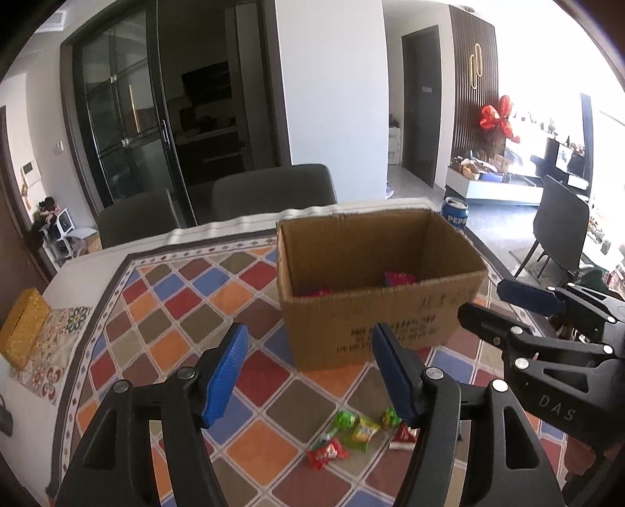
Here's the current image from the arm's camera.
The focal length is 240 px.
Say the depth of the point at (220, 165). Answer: About 114.8 inches from the camera.
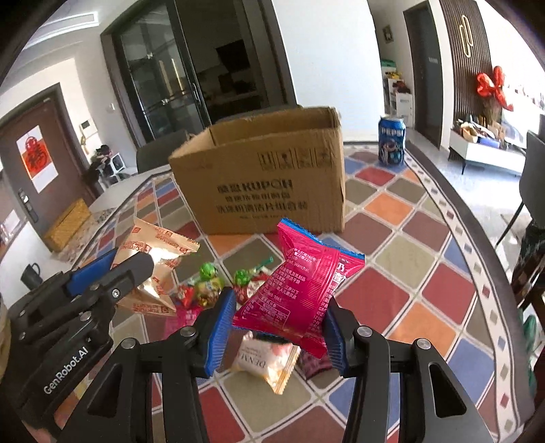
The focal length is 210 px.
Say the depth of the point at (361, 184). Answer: About 14.5 inches from the camera.
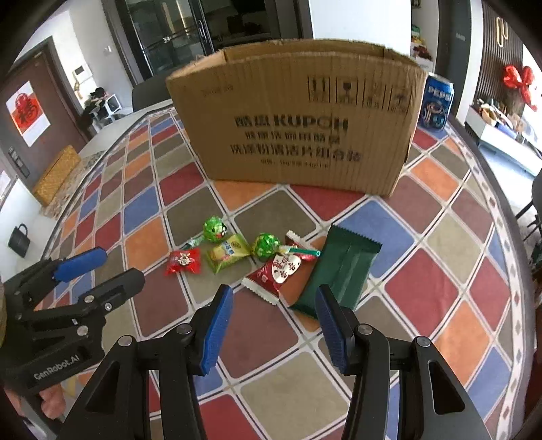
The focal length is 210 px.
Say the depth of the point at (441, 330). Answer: About 5.0 inches from the camera.
